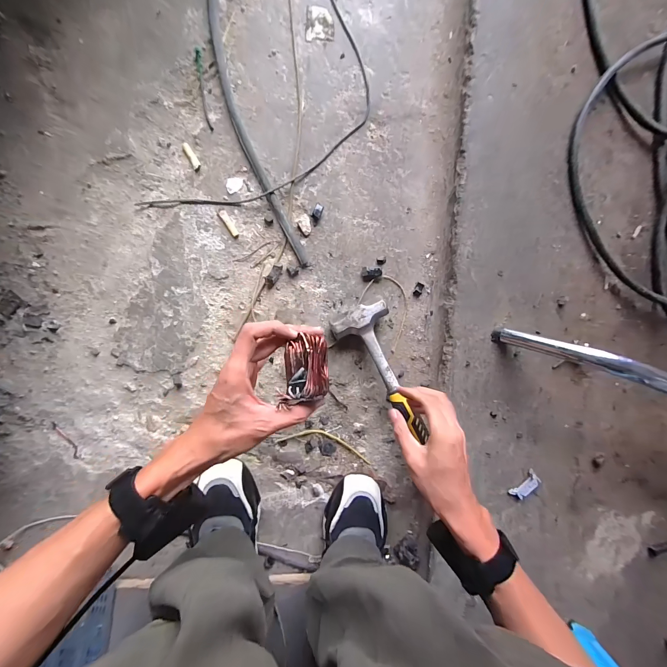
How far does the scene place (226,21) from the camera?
430mm

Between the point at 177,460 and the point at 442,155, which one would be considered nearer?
the point at 177,460

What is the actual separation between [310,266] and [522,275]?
0.336m

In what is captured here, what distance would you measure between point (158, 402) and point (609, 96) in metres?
0.857

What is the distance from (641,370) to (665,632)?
0.611 m

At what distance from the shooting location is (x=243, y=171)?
450 mm

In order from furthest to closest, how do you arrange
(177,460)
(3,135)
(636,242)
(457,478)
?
(636,242), (3,135), (457,478), (177,460)

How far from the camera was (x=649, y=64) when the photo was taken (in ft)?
1.517

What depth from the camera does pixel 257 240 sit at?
463 mm

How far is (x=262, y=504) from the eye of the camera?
493mm

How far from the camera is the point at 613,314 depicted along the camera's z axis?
499 millimetres

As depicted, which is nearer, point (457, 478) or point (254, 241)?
point (457, 478)

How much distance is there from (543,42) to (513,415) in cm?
57.4

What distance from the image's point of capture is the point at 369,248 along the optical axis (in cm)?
47.9

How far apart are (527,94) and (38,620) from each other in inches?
31.42

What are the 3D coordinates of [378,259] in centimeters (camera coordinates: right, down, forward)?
(7.4, -12.1, 47.9)

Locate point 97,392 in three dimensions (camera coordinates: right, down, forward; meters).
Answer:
(-0.357, 0.089, 0.447)

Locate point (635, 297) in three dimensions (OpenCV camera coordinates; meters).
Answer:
(0.509, -0.061, 0.496)

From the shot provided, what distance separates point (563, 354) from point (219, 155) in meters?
0.568

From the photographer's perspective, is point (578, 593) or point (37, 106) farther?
point (578, 593)

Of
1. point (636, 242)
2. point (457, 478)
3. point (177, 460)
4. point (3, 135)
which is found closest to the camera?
point (177, 460)

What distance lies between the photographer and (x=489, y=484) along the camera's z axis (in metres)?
0.491

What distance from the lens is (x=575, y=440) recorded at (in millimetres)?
507
